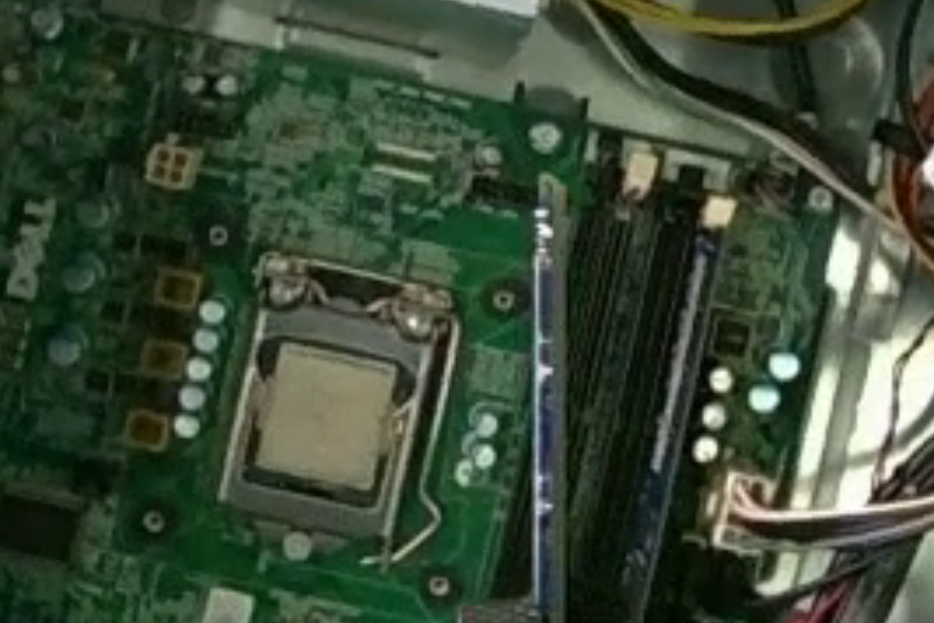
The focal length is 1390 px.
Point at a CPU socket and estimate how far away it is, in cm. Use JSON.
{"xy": [348, 379], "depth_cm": 34.9}
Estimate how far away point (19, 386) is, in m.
0.35
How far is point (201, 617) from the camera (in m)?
0.35
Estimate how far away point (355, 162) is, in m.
0.36
